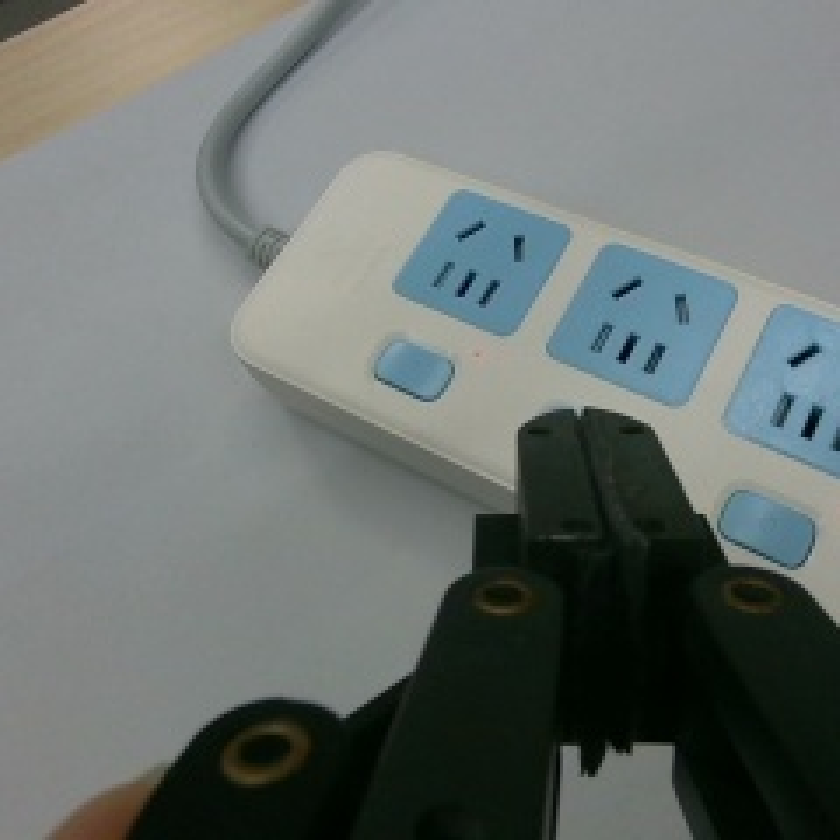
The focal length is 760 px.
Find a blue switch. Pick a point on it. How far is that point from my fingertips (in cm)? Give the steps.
Where the fingertips would meet: pixel (586, 464), depth ≈ 11.2 cm
Blue switch: pixel (761, 526), depth ≈ 15.0 cm
Forward = object depth - fingertip depth = 15.0 - 11.2 = 3.8 cm
Right of the fingertips ≈ 3.8 cm
Down from the fingertips ≈ 1.5 cm
Straight-line distance = √(forward² + right² + down²) = √(3.8² + 3.8² + 1.5²) = 5.6 cm
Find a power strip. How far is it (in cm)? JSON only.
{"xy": [453, 309], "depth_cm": 17.8}
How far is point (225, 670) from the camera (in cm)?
18.0
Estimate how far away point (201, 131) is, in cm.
25.4
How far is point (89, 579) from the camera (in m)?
0.193
